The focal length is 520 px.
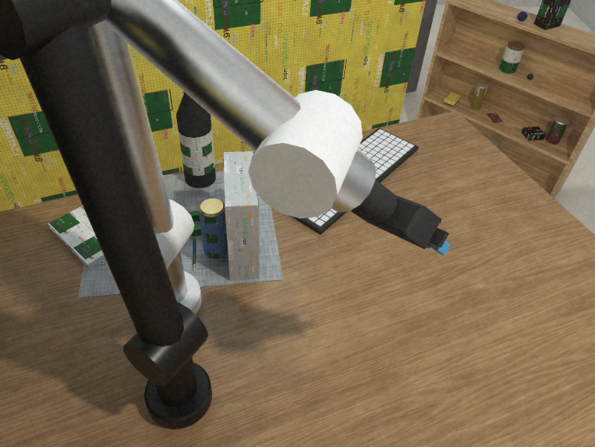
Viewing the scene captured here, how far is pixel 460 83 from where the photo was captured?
109.00 inches

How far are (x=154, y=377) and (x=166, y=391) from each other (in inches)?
2.87

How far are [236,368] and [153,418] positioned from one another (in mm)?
163

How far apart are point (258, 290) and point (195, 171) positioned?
1.145ft

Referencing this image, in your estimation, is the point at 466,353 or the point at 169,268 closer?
the point at 169,268

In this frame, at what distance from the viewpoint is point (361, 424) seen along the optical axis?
0.87m

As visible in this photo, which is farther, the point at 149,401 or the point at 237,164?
the point at 237,164

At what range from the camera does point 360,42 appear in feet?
5.25

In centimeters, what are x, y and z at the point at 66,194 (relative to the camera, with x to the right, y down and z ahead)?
(-68.8, -8.5, 154.5)

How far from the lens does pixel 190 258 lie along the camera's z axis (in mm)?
1107

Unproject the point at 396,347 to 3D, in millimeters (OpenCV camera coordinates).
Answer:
(188, 234, 979)

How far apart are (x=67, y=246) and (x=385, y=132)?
33.99 inches

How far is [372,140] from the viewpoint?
1.42 m

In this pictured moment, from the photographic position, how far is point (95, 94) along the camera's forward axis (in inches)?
19.04

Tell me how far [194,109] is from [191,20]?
1.975 ft

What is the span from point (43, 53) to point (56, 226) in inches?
30.69

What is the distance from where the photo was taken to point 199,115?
3.720 feet

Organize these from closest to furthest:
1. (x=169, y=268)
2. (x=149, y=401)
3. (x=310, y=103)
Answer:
(x=310, y=103) → (x=149, y=401) → (x=169, y=268)

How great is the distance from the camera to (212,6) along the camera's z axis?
1.34 meters

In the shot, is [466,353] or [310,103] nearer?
[310,103]

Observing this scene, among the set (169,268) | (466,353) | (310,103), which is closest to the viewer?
(310,103)

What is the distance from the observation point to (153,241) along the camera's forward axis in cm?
62.5

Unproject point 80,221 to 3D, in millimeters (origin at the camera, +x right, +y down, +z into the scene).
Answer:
(-481, -4, 1151)
